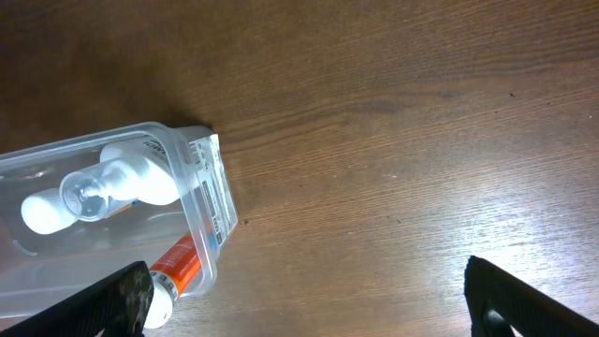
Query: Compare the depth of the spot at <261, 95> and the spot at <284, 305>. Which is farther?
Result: spot at <284, 305>
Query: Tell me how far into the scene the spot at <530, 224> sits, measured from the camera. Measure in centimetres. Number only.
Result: 28.2
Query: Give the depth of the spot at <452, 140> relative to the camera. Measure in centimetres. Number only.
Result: 27.4
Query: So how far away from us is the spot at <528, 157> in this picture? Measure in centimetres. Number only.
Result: 26.9
